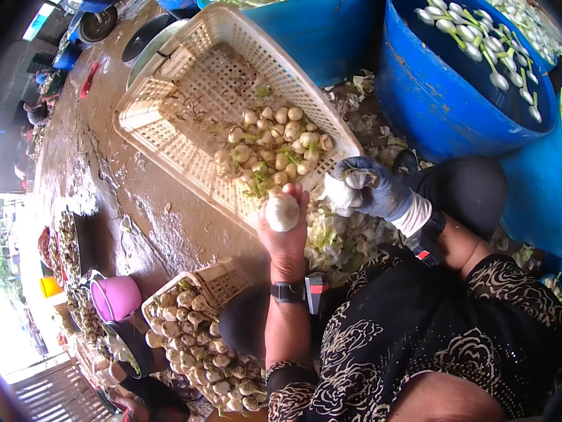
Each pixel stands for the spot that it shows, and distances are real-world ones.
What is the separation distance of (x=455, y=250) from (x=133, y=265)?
127.6 centimetres

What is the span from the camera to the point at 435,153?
22.29 inches

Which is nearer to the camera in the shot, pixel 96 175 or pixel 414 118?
pixel 414 118

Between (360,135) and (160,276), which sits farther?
(160,276)

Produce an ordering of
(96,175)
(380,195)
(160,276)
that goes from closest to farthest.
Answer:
(380,195) < (160,276) < (96,175)

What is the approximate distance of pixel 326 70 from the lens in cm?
65.6

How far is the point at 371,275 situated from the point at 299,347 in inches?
7.86

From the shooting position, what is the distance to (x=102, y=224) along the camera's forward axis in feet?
3.205

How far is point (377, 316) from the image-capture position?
239 mm

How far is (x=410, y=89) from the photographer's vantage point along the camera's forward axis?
39.4 cm

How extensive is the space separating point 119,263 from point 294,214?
117.2 cm

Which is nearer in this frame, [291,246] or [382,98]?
[291,246]

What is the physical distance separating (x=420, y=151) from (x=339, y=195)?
21.56 inches

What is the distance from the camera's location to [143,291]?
3.058ft

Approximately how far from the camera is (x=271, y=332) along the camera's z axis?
12.81 inches

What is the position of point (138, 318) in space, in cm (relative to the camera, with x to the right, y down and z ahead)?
(-64.1, 46.9, 71.2)

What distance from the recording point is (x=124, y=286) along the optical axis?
0.840 metres

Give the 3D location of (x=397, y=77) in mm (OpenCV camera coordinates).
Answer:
(296, -348, 414)

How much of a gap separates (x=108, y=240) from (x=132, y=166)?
0.480 metres

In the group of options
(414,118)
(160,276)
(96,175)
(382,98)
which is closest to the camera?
(414,118)

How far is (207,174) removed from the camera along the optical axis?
0.539 m

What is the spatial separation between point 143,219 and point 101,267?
61.6 cm

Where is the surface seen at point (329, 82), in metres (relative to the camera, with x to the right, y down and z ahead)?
(0.178, -0.481, 0.685)
